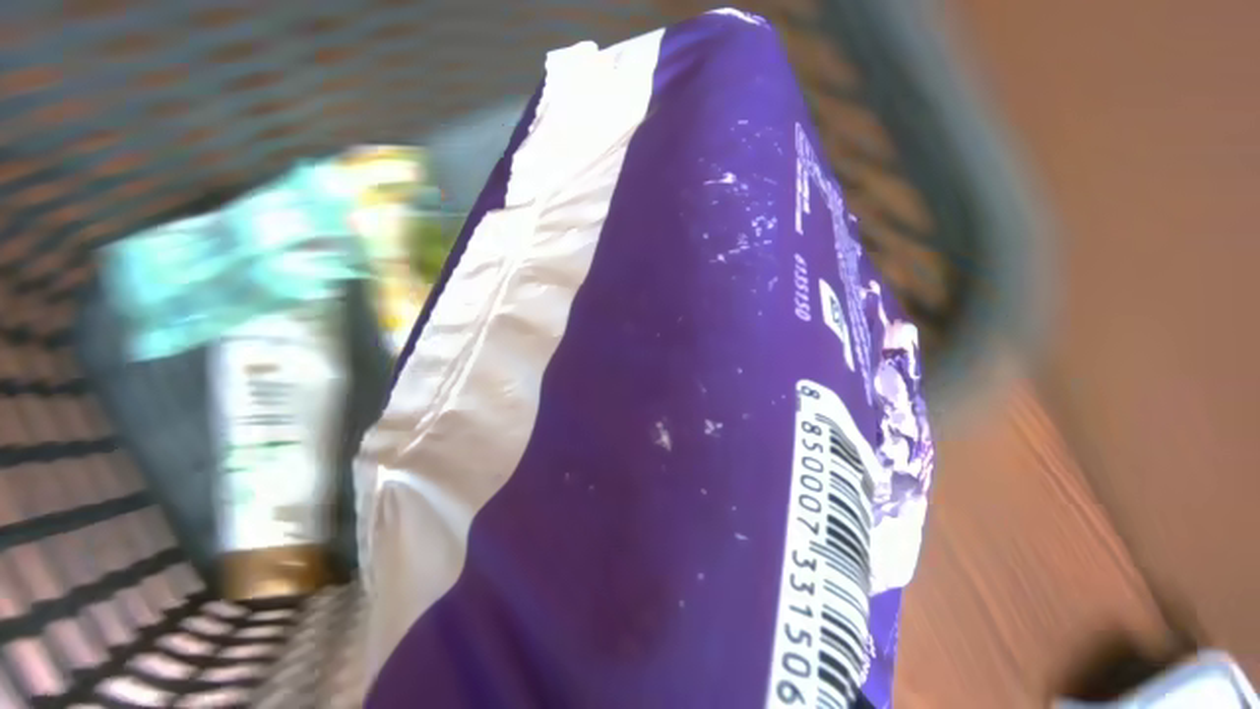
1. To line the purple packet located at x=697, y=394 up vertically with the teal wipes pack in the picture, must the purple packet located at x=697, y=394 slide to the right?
no
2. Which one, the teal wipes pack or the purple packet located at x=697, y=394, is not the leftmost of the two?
the purple packet
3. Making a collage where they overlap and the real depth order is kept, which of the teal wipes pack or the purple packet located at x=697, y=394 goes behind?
the teal wipes pack
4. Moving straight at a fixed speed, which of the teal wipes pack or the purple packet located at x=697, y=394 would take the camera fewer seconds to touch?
the purple packet
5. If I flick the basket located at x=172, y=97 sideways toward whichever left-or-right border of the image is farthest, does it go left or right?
right
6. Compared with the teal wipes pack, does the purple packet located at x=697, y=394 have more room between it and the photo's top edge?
yes
